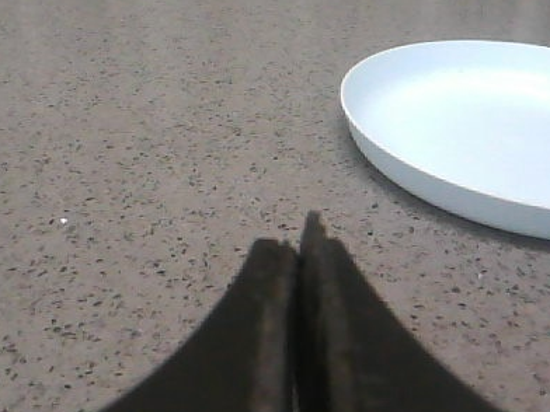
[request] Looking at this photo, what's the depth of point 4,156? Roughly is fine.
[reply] 0.30 m
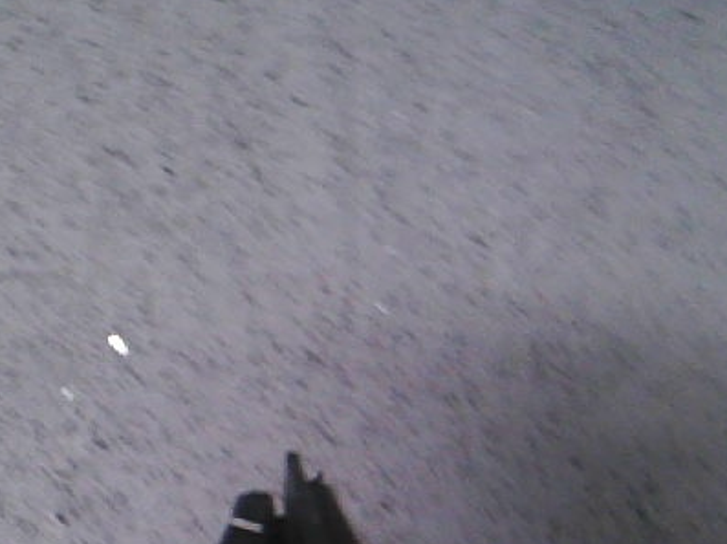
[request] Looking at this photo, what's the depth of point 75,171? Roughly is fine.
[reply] 0.30 m
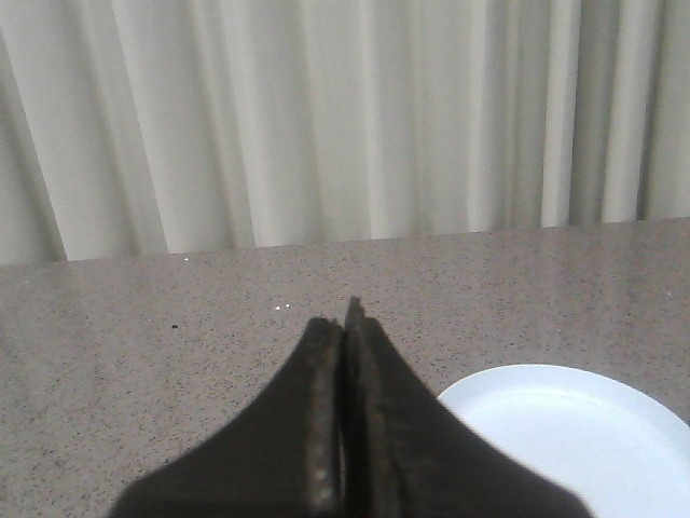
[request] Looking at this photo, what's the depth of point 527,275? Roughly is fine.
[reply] 0.62 m
